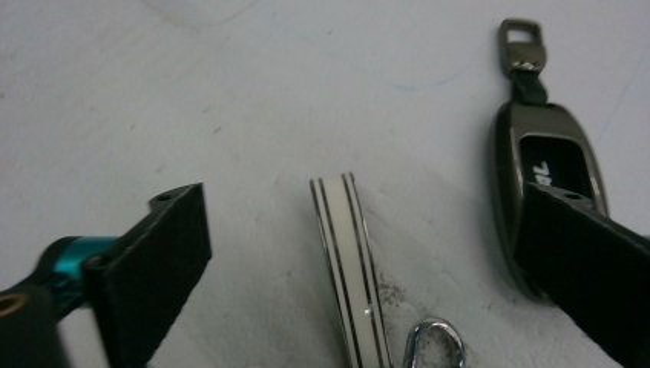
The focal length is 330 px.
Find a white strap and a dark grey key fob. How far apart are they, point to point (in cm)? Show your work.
White strap: at (347, 256), depth ≈ 12.0 cm
Dark grey key fob: at (549, 164), depth ≈ 13.7 cm
Difference across the image ≈ 9.1 cm
Depth difference = 13.7 - 12.0 = 1.7 cm
Distance = √(difference across the image² + depth difference²) = √(9.1² + 1.7²) = 9.3 cm
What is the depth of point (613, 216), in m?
0.140
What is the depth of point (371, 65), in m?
0.182
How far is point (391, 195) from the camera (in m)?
0.147
